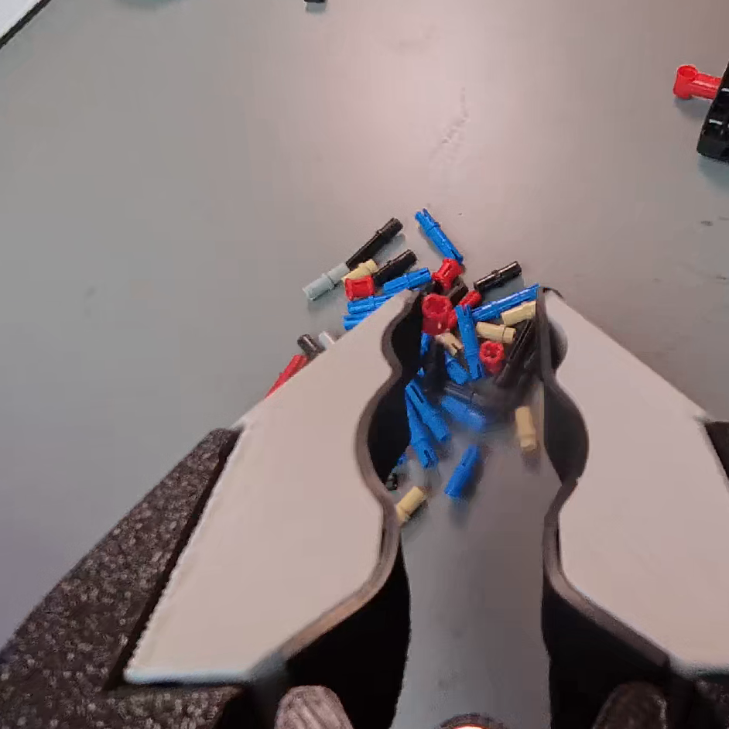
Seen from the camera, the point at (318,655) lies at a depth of 6.7 centimeters.
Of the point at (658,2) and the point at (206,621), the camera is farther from the point at (658,2).
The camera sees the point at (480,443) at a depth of 17.8 centimeters.
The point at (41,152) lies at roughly 28.0 centimeters from the camera.
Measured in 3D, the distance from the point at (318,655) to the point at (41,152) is 26.7 centimeters.
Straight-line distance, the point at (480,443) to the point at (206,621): 11.8 centimeters.
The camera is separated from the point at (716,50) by 21.3 centimeters.
